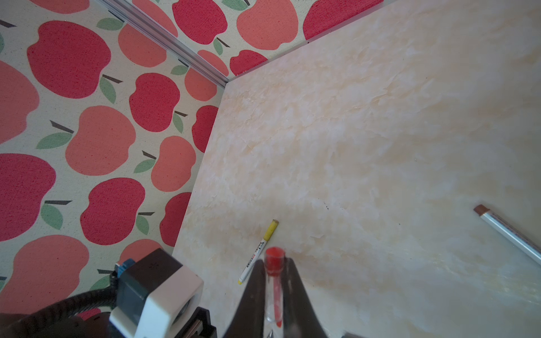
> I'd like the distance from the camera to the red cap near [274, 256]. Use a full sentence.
Seen from the camera, the red cap near [274, 256] lies at a depth of 0.090 metres.
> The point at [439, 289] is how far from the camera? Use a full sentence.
The point at [439, 289] lies at roughly 0.197 metres from the camera.
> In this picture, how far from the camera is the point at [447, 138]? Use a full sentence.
Seen from the camera, the point at [447, 138] lies at a depth of 0.230 metres.
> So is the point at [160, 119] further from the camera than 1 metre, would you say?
nope
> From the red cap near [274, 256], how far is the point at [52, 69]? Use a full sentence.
A straight line from the red cap near [274, 256] to the point at [52, 69] would be 0.716 metres long.
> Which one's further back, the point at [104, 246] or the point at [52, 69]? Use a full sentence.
Given the point at [104, 246] and the point at [52, 69], the farther one from the lens is the point at [104, 246].
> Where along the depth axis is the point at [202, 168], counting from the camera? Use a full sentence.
From where the picture was taken, the point at [202, 168] is about 0.660 metres away.
